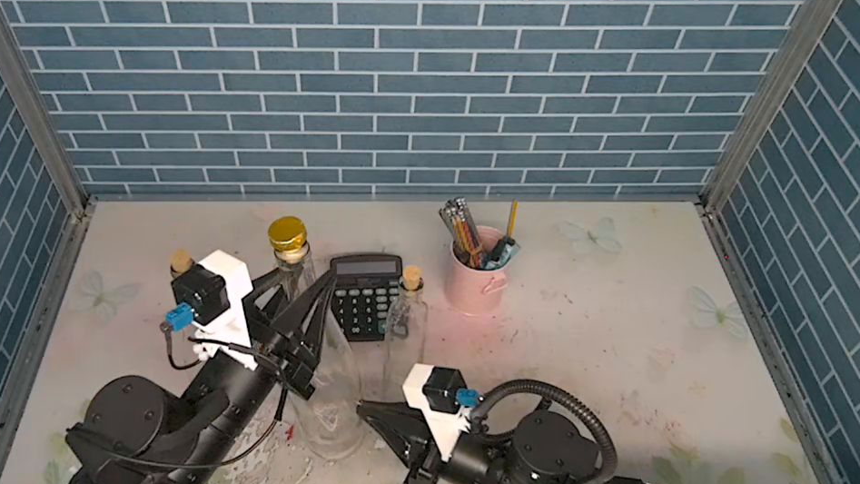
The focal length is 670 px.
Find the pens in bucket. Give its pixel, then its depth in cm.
(455, 213), 97.0 cm
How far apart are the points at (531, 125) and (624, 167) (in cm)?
22.0
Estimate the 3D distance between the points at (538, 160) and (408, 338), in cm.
44.7
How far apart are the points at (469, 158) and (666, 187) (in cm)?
38.4
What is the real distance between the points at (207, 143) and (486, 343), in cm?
59.3
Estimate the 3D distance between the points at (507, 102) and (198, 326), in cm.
78.1
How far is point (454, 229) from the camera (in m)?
0.985
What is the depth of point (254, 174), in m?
1.240
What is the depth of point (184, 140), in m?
1.169
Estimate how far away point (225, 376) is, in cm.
52.6
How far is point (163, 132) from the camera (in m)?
1.159
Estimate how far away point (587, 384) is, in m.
0.994
